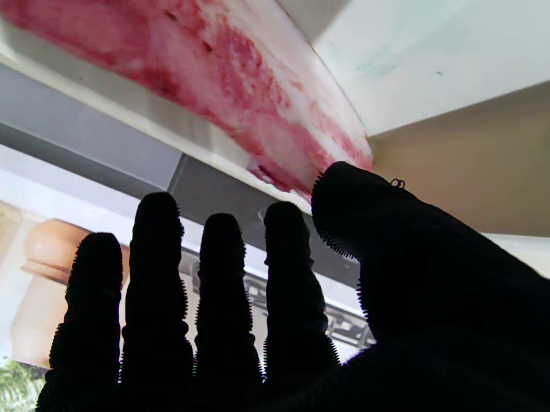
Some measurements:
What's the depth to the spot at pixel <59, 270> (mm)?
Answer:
290 millimeters.
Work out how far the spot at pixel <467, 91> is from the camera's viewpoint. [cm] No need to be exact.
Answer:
That's 11 centimeters.
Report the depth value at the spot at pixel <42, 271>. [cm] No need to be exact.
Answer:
That's 28 centimeters.
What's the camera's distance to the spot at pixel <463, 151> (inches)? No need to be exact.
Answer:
5 inches from the camera.
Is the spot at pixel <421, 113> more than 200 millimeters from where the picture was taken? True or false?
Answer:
False
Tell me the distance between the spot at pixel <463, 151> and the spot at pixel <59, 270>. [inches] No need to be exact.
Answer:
About 13 inches.
